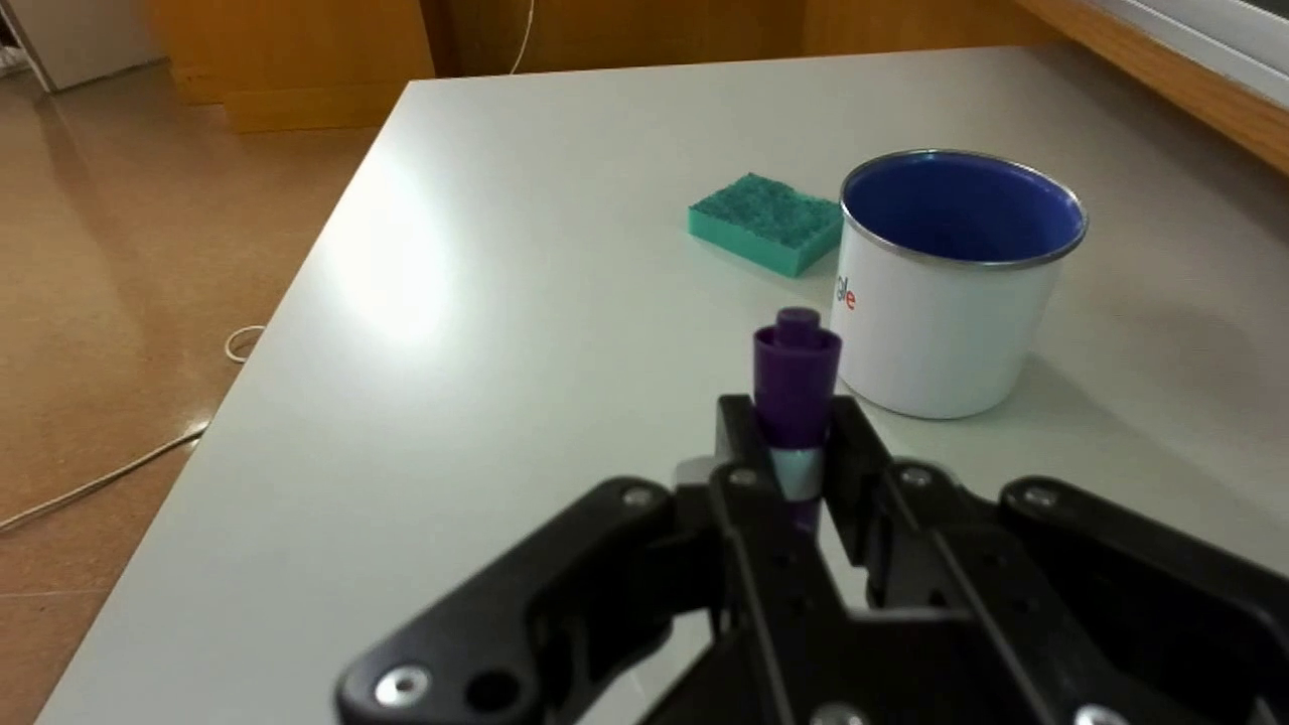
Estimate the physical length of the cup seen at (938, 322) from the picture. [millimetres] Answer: 130
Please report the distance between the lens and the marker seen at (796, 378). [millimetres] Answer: 154
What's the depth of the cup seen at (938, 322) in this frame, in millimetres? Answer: 309
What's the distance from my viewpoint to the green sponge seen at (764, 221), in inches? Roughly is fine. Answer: 18
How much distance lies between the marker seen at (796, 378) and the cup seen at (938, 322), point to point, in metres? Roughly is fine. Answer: 0.18
